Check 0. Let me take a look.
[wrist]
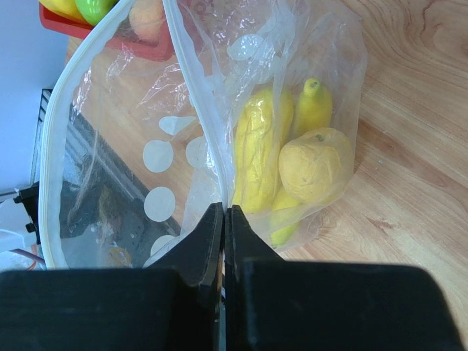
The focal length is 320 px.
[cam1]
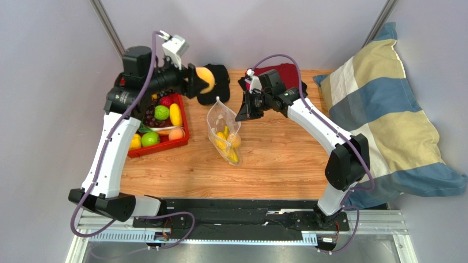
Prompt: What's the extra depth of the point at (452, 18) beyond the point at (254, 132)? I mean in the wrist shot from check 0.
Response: 74 mm

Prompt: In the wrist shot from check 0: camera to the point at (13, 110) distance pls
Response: 644 mm

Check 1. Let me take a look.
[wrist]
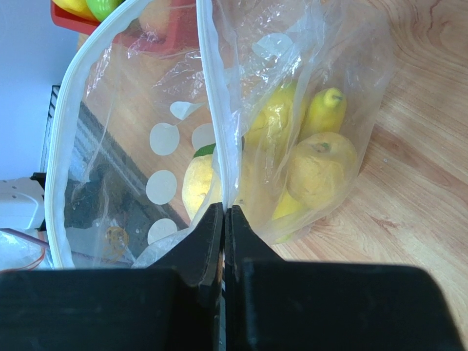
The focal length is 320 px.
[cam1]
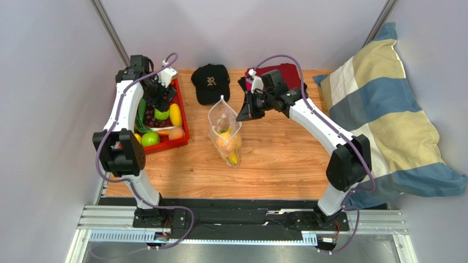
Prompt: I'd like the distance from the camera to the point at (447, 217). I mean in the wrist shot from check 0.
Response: 267 mm

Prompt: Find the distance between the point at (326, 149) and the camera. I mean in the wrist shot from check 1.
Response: 191 mm

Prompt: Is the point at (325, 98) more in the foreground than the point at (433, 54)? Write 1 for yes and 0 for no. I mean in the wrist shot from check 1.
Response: 1

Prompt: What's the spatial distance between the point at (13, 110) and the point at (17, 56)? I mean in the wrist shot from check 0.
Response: 120 mm

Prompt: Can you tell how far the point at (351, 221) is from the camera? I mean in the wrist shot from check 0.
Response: 317 mm

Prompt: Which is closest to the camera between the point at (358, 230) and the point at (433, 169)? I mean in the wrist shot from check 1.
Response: the point at (433, 169)

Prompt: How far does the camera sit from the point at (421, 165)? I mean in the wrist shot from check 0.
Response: 271 mm

